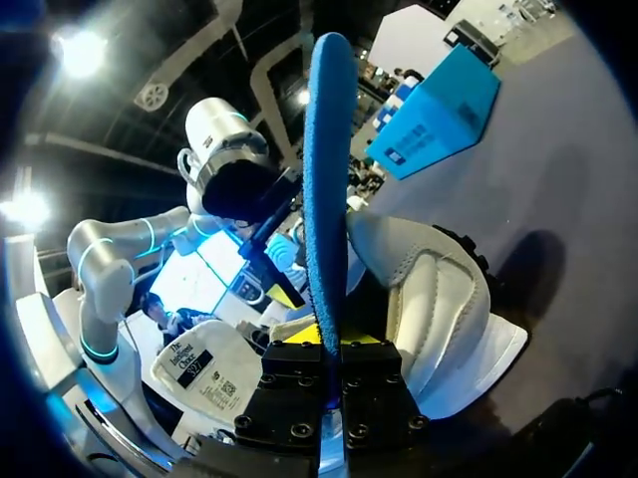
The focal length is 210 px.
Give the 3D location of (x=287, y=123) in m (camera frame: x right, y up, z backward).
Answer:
(-1.563, 4.183, -6.276)

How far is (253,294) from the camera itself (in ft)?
14.617

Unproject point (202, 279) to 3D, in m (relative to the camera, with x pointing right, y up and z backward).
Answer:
(-1.171, -0.310, -1.616)

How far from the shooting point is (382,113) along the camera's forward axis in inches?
168.35

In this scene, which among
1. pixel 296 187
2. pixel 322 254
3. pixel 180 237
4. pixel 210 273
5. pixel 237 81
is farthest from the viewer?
pixel 237 81

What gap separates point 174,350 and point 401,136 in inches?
20.59

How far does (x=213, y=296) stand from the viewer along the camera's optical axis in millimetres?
1618

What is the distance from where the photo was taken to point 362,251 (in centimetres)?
8.8

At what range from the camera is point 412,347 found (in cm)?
7.8

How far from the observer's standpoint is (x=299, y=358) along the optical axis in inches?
2.91

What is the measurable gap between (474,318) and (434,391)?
4.5 cm

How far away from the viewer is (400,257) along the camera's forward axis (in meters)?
0.086

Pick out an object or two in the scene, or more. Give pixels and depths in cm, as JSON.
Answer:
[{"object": "shoe", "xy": [440, 290], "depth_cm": 8.3}]

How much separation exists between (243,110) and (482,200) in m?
6.399

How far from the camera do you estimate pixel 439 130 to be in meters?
0.316

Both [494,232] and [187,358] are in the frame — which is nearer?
[187,358]

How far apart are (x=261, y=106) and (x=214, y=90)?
1.789m

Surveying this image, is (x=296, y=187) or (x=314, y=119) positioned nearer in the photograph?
(x=314, y=119)
